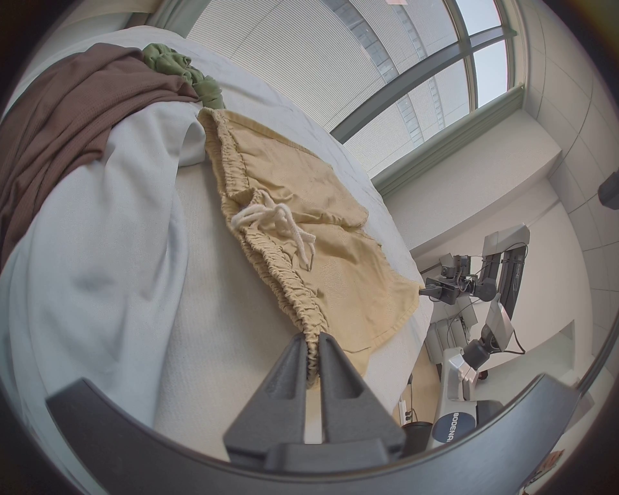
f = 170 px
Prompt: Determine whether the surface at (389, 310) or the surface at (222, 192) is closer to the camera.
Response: the surface at (222, 192)

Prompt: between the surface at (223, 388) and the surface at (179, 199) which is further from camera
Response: the surface at (179, 199)

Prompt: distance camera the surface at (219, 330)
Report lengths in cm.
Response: 11.6 centimetres

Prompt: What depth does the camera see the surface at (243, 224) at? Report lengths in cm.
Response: 13.2 centimetres

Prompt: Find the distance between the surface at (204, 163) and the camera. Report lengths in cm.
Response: 17.6 centimetres

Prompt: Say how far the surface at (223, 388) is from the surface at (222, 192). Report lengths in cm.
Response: 17.2 centimetres

